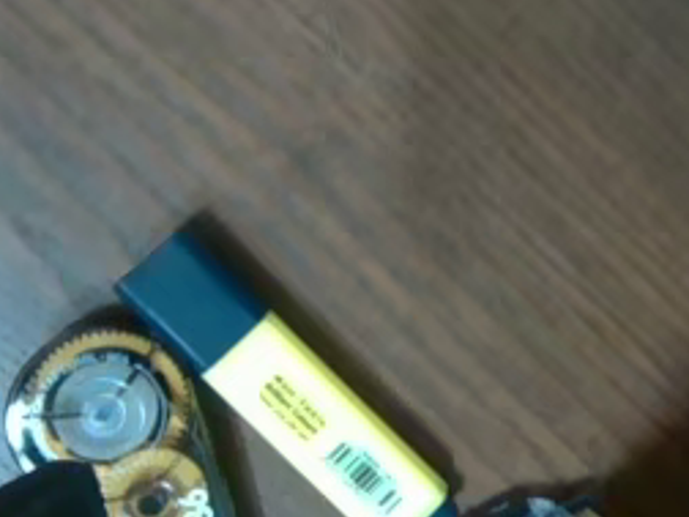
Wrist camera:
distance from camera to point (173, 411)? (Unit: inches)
10.0 in
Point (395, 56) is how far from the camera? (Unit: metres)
0.263 m
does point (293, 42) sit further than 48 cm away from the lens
No
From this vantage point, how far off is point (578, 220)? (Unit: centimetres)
27.3 cm
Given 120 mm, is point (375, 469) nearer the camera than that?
No
